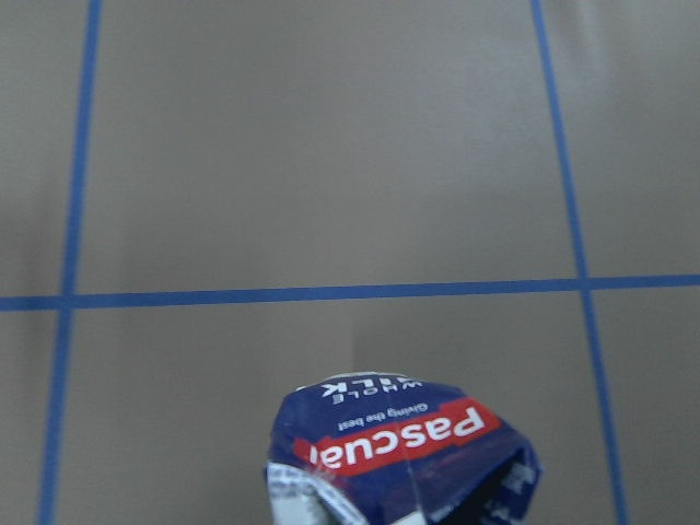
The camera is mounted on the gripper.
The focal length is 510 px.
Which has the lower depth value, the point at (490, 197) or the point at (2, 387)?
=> The point at (2, 387).
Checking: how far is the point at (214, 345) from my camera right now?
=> 36.2 cm.
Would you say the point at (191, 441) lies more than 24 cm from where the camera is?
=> Yes.
